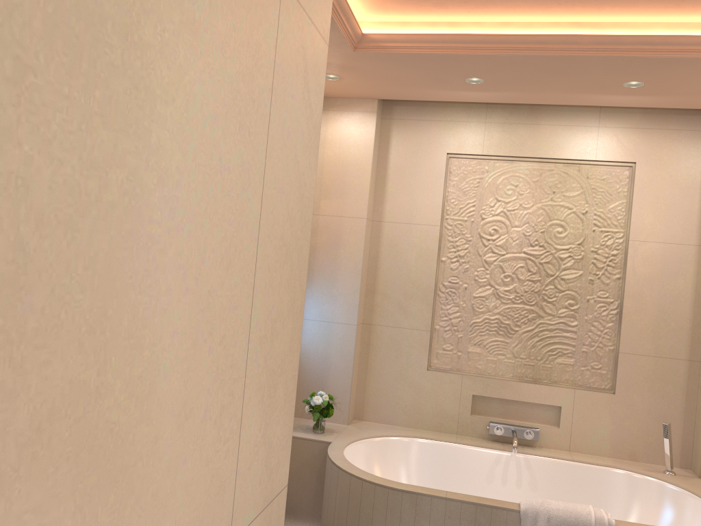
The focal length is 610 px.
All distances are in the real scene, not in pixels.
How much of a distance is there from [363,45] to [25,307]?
108 inches

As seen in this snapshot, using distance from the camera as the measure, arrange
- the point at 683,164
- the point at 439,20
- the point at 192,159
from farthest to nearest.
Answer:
the point at 683,164
the point at 439,20
the point at 192,159

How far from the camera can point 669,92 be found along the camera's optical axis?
3.04 m

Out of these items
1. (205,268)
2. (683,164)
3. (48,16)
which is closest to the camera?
(48,16)

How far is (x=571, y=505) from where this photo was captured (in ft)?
8.29

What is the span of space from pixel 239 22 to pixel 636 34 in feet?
8.39

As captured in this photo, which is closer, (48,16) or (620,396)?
(48,16)

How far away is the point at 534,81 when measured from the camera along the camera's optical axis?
3056 mm

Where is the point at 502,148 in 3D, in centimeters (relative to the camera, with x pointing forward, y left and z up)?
(362, -90, 68)

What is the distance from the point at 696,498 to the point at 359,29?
108 inches

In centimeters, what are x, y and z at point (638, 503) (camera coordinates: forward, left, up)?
(318, -151, -126)

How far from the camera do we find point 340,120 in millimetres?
3683

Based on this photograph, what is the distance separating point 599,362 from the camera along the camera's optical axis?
138 inches

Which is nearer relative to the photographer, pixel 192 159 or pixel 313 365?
pixel 192 159

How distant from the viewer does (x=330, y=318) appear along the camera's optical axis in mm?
3667

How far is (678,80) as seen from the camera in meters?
2.86

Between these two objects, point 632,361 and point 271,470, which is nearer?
point 271,470

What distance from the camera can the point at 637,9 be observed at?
2501 mm

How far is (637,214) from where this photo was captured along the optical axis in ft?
11.3

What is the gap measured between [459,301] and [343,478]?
1.34m

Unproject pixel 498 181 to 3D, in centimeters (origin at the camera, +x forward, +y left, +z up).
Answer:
(364, -89, 49)

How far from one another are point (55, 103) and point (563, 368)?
3556 millimetres

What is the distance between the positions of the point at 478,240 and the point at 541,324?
0.61 m
